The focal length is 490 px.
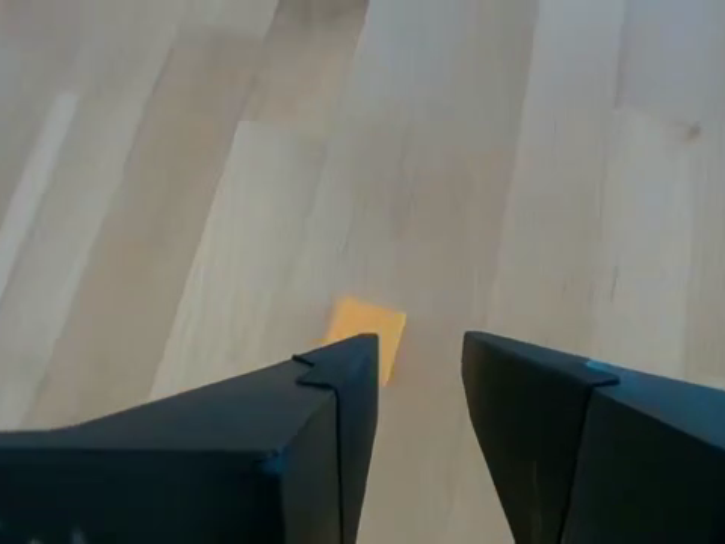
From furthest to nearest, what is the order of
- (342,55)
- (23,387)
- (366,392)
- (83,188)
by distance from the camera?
(342,55) > (83,188) > (23,387) > (366,392)

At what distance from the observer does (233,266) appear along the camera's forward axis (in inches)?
9.09

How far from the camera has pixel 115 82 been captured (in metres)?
0.254

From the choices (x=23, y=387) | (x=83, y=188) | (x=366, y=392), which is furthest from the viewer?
(x=83, y=188)

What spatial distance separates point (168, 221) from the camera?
0.773 ft

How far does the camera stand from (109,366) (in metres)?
0.218

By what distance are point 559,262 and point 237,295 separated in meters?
0.154

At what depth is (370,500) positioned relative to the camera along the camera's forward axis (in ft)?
0.677

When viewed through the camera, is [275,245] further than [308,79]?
No

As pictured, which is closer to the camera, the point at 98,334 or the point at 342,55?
the point at 98,334

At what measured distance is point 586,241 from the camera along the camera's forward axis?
0.782ft

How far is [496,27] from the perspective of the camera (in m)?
0.268

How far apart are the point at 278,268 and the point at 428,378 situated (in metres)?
0.086

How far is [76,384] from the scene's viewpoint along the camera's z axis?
216 mm

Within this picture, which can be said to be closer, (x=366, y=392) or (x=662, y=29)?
(x=366, y=392)

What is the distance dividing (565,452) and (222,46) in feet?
0.860

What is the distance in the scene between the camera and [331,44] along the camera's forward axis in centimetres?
26.2

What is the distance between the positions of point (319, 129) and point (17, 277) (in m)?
0.158

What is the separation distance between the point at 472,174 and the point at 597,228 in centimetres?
6.8

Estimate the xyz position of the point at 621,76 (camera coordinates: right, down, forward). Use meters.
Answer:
(0.141, -0.107, 0.263)

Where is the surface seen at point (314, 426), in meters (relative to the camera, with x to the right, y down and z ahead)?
(-0.005, 0.017, 0.053)

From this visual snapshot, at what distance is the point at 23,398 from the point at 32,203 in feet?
0.300

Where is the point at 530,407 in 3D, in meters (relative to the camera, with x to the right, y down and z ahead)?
(0.027, 0.022, 0.077)
